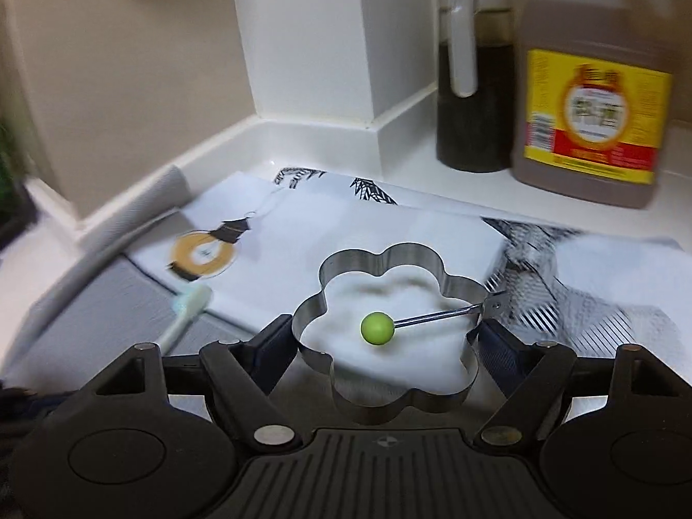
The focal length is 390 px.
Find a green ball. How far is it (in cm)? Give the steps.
Position in the image: (376, 328)
Edge pixels: (360, 328), (394, 328)
Span in the image = 394 - 360 = 34 px
True span ≈ 1.3 cm
Depth = focal length * true span / span in the image = 390 * 1.3 / 34 = 14.9 cm
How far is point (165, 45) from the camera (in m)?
0.269
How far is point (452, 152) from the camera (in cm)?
36.3
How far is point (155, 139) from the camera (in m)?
0.290
